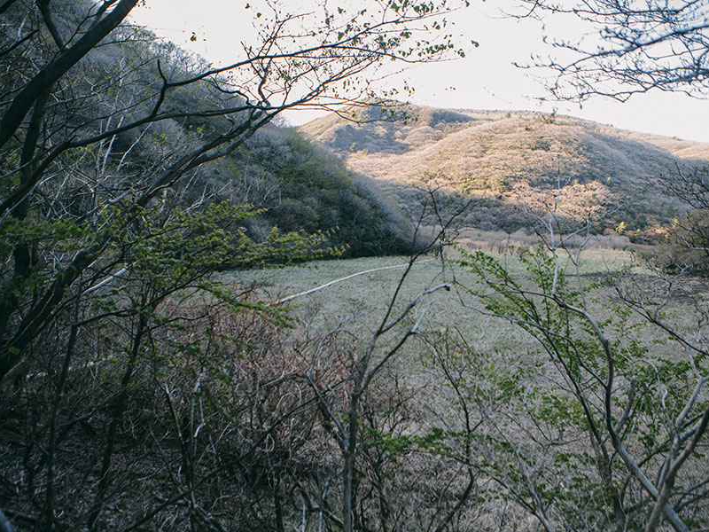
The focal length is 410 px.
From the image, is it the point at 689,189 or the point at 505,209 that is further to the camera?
the point at 505,209

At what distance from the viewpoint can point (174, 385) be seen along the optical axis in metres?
3.79

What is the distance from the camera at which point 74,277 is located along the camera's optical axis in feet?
9.96

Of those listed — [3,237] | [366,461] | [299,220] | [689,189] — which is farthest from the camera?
[299,220]

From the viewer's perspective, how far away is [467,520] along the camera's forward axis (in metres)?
4.03

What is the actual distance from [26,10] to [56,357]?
11.6 ft

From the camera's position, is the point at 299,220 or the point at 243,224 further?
the point at 299,220

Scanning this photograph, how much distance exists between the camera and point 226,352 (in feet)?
13.6

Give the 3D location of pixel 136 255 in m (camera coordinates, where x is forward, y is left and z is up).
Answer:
(3.20, 1.70, 0.08)

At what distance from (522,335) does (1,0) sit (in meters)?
11.9

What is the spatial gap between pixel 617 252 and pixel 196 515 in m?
17.7

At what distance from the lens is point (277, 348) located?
4856 millimetres

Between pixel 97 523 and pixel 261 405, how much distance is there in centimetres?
157

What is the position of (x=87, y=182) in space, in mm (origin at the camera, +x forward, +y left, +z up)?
(4976, 3243, 1018)

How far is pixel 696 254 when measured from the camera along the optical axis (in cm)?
1216

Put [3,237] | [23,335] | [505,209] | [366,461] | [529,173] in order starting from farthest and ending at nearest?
[529,173] > [505,209] > [366,461] > [23,335] > [3,237]

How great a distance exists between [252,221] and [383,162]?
92.3 ft

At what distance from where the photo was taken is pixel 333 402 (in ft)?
12.5

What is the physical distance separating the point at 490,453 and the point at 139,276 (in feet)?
11.0

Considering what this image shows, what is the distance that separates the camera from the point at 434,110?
193 ft

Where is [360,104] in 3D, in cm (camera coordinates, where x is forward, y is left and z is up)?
(395, -6, 156)

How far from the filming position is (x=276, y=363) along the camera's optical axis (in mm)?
4430

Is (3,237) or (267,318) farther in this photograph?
(267,318)
